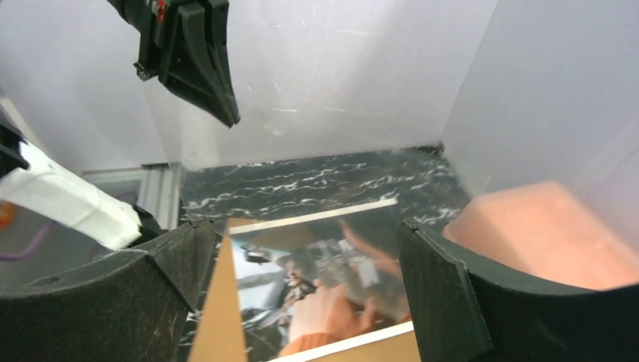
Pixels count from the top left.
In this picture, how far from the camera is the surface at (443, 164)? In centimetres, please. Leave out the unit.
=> 91.2
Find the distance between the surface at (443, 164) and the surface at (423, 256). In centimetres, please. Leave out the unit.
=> 86.4
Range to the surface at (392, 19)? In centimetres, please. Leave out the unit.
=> 68.7
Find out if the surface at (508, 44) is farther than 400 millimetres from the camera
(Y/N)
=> Y
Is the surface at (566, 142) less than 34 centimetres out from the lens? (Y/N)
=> N
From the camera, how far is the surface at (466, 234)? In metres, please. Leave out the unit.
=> 0.564
